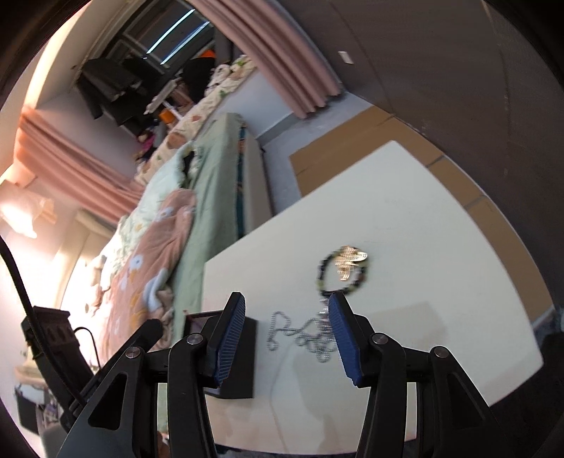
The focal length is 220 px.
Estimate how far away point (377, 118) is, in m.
1.000
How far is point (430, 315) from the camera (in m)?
0.162
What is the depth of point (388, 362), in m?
0.061
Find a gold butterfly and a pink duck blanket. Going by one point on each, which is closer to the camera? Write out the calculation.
Gold butterfly: pixel (345, 261), depth ≈ 24.8 cm
Pink duck blanket: pixel (140, 295), depth ≈ 45.3 cm
Compare the depths: 24.8 < 45.3
Closer: gold butterfly
